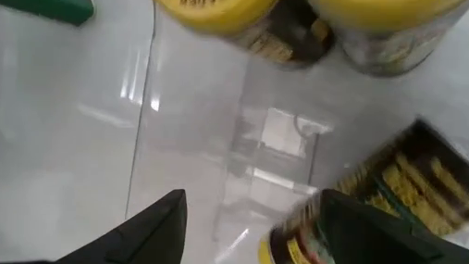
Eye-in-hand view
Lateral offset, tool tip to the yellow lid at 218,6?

Compared with the fingertips, the yellow lid at 218,6 sits off to the side by 13 millimetres left.

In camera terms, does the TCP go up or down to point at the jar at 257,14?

To line up on the jar at 257,14, the camera view shows the gripper should go up.

